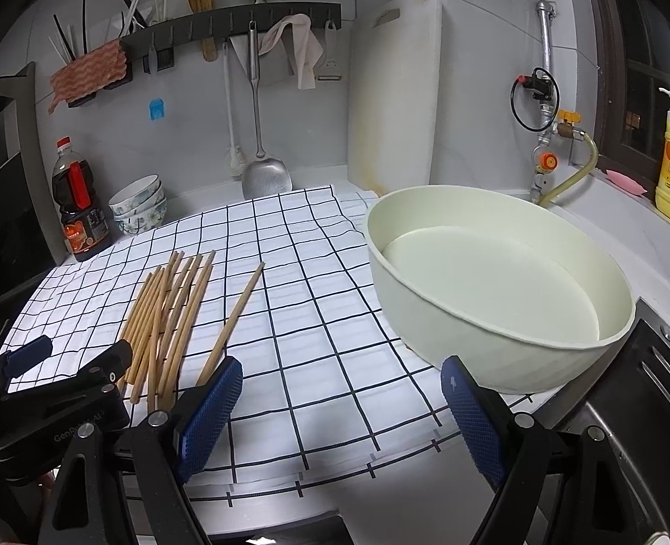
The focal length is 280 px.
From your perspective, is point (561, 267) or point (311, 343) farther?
point (561, 267)

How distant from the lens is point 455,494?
0.124 m

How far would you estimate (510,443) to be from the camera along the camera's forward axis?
0.058 metres

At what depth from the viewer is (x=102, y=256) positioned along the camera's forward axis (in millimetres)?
391

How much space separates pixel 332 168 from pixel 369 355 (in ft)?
1.658

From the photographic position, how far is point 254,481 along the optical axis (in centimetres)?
13.7

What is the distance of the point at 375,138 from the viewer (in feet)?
1.585

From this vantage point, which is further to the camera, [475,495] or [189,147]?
[189,147]

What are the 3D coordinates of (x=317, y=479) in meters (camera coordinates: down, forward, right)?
(0.128, 0.141, -0.012)

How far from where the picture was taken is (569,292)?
246 mm

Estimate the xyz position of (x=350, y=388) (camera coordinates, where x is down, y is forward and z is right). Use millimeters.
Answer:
(87, 200, 11)

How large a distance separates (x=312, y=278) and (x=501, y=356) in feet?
0.730

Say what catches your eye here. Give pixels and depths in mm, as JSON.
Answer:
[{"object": "cream basin", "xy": [501, 277], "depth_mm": 277}]

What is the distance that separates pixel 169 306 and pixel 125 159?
1.379 feet

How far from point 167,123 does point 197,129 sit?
7.3 centimetres

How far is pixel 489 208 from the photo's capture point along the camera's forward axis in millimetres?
348

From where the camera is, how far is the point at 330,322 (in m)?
0.260
